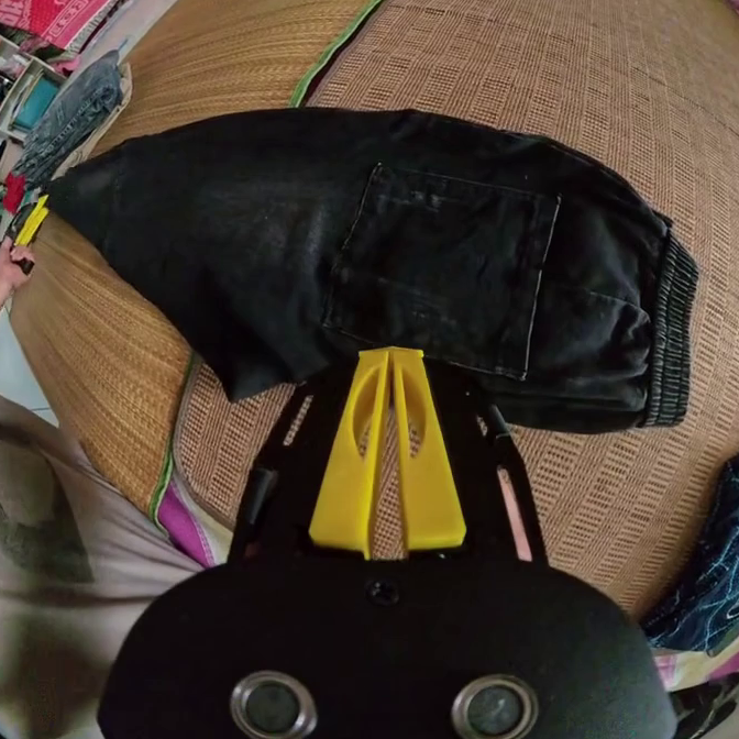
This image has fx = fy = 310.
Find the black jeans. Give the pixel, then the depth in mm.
(x=379, y=255), 234 mm
